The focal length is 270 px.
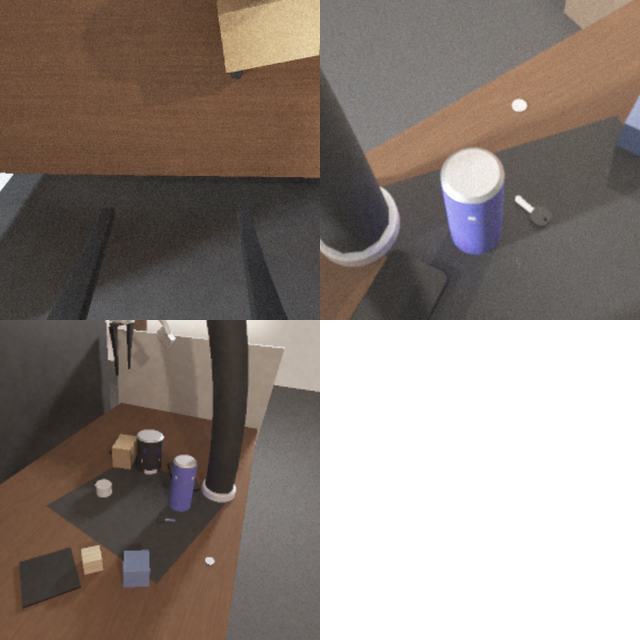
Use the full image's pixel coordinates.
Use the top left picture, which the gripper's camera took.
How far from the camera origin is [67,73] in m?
0.370

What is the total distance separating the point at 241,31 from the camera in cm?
24.2

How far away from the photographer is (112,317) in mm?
362

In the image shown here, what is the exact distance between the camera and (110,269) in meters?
0.416

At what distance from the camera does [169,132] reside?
0.406 m

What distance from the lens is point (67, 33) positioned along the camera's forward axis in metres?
0.337

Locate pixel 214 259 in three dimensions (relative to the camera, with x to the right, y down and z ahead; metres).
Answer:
(0.088, 0.156, 0.403)

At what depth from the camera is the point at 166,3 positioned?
298 mm

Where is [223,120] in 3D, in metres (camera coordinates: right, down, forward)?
(0.095, -0.057, 0.378)

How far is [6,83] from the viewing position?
0.394 metres

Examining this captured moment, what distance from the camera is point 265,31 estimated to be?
23.8 centimetres
